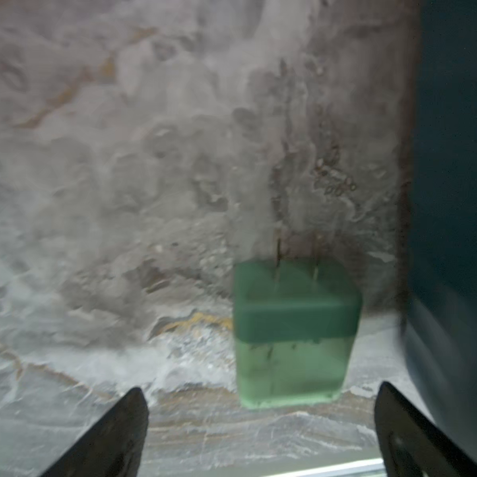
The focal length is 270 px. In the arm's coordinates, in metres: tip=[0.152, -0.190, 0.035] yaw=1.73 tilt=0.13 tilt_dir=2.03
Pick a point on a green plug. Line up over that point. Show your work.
Green plug: at (292, 330)
Spot straight below the gripper: (262, 392)
Offset right in the picture ≈ 0.009 m
Offset up in the picture ≈ 0.028 m
Picture right, in the arm's axes = (cos(yaw), sin(yaw)) = (cos(1.73), sin(1.73)) = (-0.159, 0.987)
Picture up, in the arm's axes = (-sin(yaw), cos(yaw)) = (-0.987, -0.159)
Move = offset right × picture right + offset up × picture up = 0.009 × (-0.159, 0.987) + 0.028 × (-0.987, -0.159) = (-0.029, 0.004) m
Target = tip + move = (0.152, -0.190) + (-0.029, 0.004) = (0.123, -0.186) m
Length of the move = √((-0.029)² + 0.004²) = 0.029 m
Lined up to begin with (within 0.02 m)? 0.029 ≥ 0.02, so no
